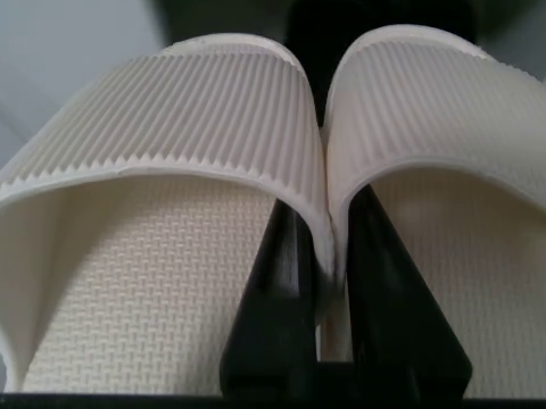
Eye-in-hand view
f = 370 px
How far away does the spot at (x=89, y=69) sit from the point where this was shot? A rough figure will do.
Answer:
approx. 0.36 m
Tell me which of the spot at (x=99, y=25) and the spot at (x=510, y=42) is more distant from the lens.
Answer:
the spot at (x=99, y=25)
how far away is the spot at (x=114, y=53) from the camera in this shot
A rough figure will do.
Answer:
approx. 0.33 m
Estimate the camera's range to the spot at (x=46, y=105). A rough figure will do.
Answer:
approx. 0.44 m
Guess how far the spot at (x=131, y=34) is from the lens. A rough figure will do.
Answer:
approx. 0.30 m
